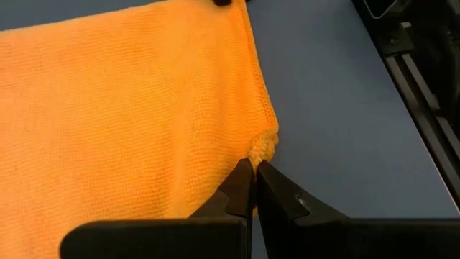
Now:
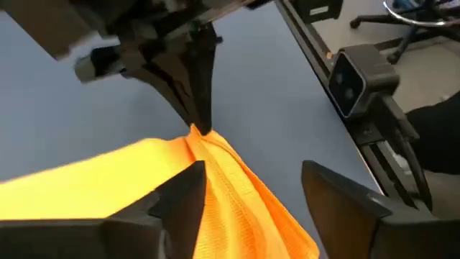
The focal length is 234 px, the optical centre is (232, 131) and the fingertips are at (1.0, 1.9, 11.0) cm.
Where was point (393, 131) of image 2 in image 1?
[441, 32]
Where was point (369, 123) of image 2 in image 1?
[399, 30]
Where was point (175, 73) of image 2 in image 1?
out of view
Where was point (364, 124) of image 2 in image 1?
[391, 33]
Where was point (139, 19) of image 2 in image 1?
out of view
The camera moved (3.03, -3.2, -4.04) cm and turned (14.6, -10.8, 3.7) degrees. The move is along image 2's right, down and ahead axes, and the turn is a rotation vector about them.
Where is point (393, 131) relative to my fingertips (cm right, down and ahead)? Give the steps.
Same point in image 1: (441, 32)
Lens distortion: small
With the camera's turn undone = (441, 32) rotated by (-14.6, 10.8, -3.7) degrees = (505, 68)
Shift in x = 505 - 393 = 112 px
Pixels from centre = 505 - 232 = 273 px
Depth = (focal length * move right - pixels from centre * move ahead) / shift = (234 * 3.03 - 273 * (-4.04)) / 112 = (709.02 - (-1102.92)) / 112 = 1811.94 / 112 = 16.2 cm
Right of the camera ~ 11.3 cm
Down from the camera ~ 0.0 cm
From the fingertips = (right, down, depth) - fingertips = (11.3, 0.0, 16.2) - (1.0, 1.9, 11.0) = (10.3, -1.9, 5.2) cm
Would closing now pinch that exact spot? no
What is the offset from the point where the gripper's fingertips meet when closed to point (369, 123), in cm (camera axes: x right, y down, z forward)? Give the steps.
Same point in image 1: (399, 30)
Lens distortion: small
With the camera's turn undone = (399, 30) rotated by (-14.6, 10.8, -3.7) degrees = (451, 72)
Shift in x = 451 - 369 = 82 px
Pixels from centre = 451 - 232 = 219 px
Depth = (focal length * move right - pixels from centre * move ahead) / shift = (234 * 3.03 - 219 * (-4.04)) / 82 = (709.02 - (-884.76)) / 82 = 1593.78 / 82 = 19.4 cm
Right of the camera ~ 11.6 cm
Down from the camera ~ -0.7 cm
From the fingertips = (right, down, depth) - fingertips = (11.6, -0.7, 19.4) - (1.0, 1.9, 11.0) = (10.6, -2.6, 8.4) cm
Would closing now pinch that exact spot? no
